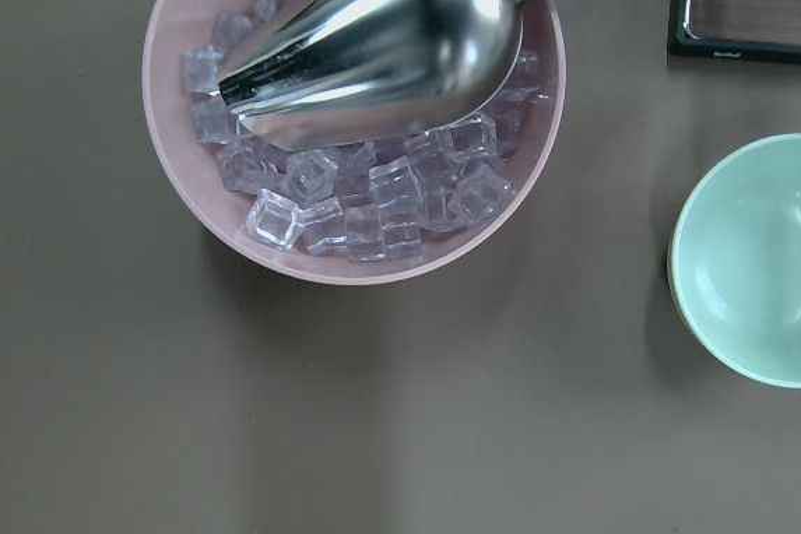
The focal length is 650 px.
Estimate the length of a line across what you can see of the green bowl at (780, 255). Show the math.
Physical size ≈ 13.2 cm
Edge pixels: (781, 136), (781, 385)
Size in the image = 385 - 136 = 249 px
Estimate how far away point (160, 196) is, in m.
0.397
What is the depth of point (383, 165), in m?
0.339
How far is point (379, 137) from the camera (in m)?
0.324
